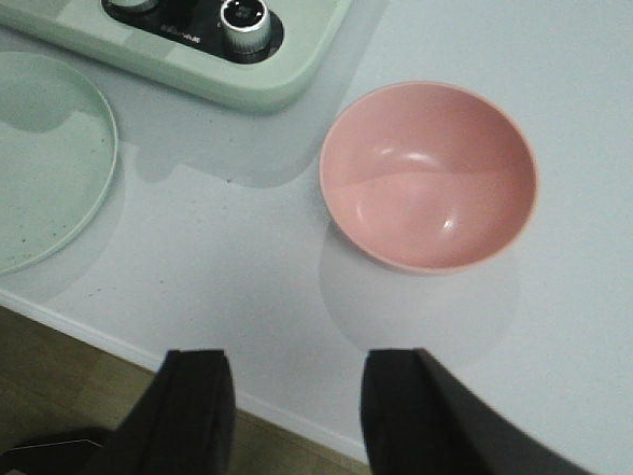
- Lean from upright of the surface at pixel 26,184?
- 89 degrees.
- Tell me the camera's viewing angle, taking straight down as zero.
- 22 degrees.
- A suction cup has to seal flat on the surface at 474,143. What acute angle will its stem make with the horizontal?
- 31 degrees.
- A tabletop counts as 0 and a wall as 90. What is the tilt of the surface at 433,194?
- 9 degrees.
